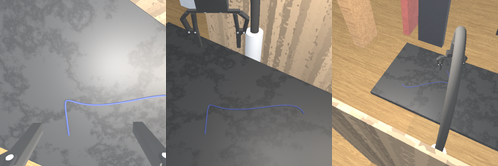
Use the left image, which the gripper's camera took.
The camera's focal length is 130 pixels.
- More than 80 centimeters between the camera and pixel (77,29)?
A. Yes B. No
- B
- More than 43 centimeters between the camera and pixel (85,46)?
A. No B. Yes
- A
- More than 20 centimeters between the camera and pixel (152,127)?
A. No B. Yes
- B
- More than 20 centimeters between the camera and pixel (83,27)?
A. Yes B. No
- A
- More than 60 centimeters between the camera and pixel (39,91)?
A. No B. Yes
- A
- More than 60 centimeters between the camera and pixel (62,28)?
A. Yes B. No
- B
